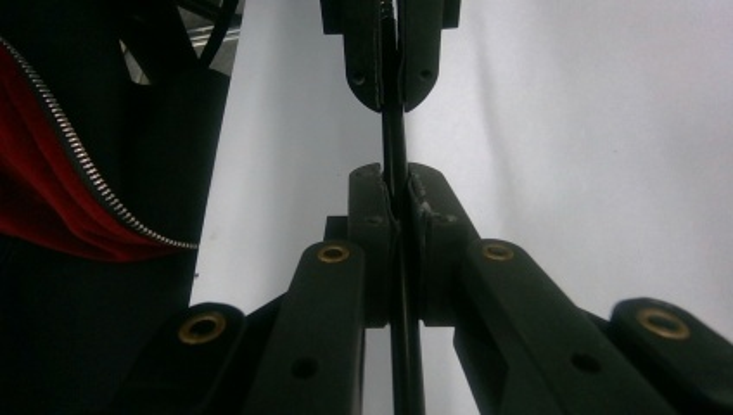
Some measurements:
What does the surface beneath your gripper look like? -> It is a plain, white, flat surface.
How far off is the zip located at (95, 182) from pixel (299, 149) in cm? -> 8.9cm
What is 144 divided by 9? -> 144 divided by 9 is 16.
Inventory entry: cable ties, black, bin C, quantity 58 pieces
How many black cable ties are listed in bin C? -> The entry lists 58 pieces.
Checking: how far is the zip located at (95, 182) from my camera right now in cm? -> 15.0cm
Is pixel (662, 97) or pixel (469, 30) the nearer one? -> pixel (662, 97)
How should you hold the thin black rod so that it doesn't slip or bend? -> Grip it firmly but gently, and keep it in line with the other gripper so it isn't bent.
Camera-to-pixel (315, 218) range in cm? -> 17.5cm
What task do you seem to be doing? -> Holding or passing a thin black rod between two grippers
